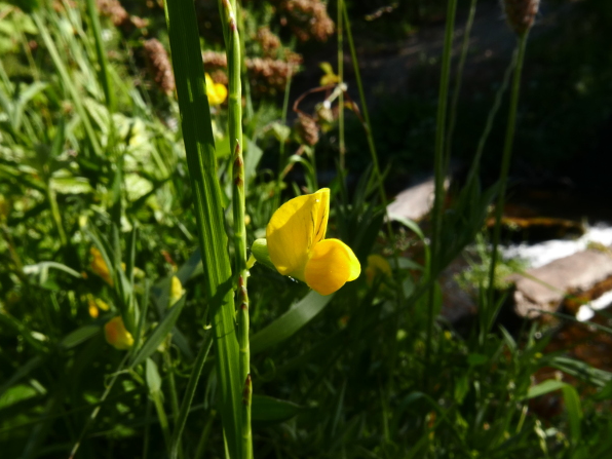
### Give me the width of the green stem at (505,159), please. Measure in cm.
0.2 centimeters

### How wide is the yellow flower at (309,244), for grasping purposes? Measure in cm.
1.3 centimeters

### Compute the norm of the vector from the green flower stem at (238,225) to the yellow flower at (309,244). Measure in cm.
1.5 centimeters

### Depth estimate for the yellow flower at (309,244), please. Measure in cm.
11.3 centimeters

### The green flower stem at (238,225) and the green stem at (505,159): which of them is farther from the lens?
The green stem

